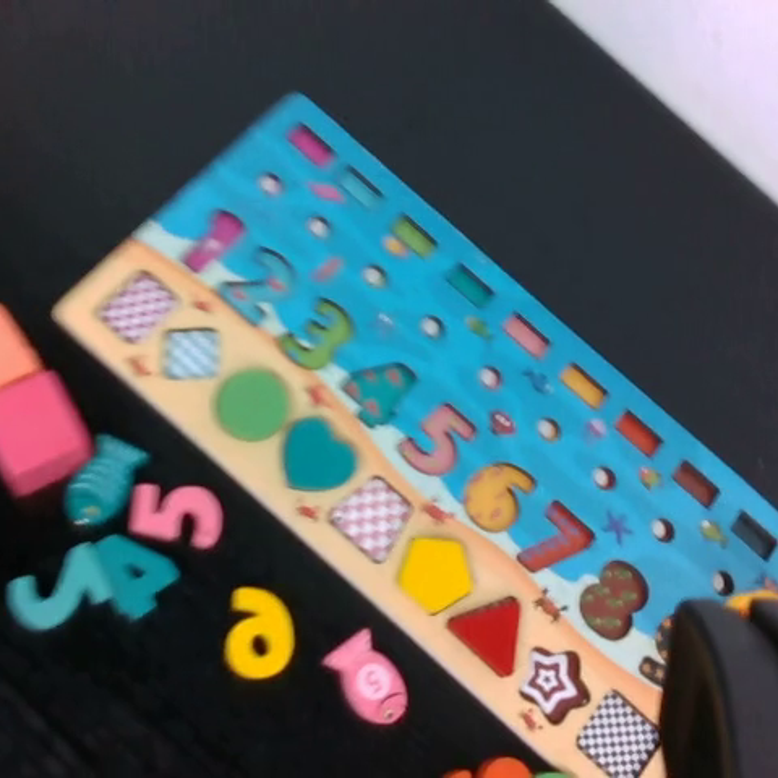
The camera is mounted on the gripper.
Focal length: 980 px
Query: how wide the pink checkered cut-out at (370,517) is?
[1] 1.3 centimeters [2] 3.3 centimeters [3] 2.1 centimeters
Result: 2
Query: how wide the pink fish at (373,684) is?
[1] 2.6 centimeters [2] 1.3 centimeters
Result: 1
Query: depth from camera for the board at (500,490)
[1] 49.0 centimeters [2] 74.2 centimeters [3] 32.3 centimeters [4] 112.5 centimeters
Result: 1
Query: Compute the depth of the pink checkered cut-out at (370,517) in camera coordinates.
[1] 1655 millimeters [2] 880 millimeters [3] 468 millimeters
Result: 3
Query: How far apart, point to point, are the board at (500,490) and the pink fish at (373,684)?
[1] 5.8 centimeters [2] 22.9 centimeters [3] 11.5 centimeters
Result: 3
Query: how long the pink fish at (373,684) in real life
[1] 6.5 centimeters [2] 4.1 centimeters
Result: 2
